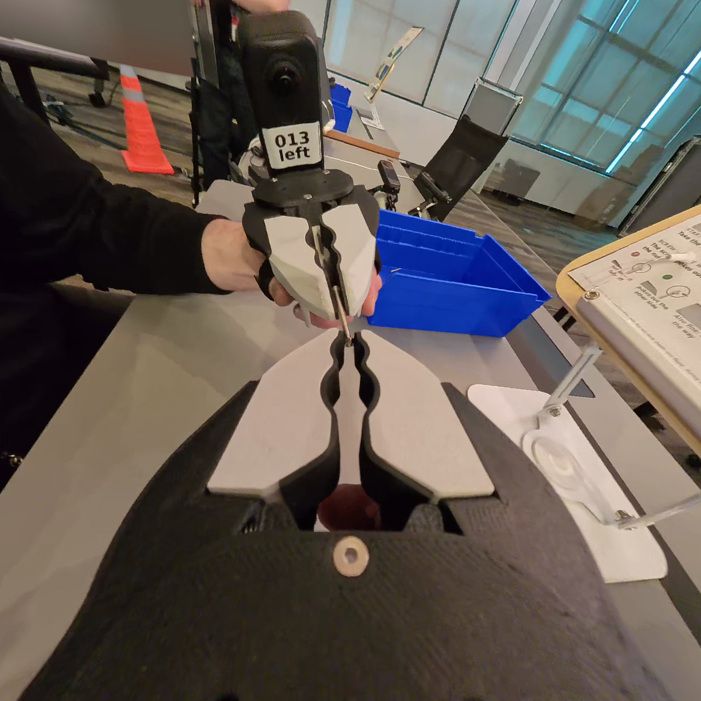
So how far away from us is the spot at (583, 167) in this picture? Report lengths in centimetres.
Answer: Somewhere near 478.0 centimetres.
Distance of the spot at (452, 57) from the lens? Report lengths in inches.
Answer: Depth: 155.9 inches.
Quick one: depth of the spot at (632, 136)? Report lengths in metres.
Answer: Estimated at 4.586 metres.
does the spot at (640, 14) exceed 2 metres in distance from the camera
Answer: yes
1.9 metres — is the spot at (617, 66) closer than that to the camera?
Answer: no
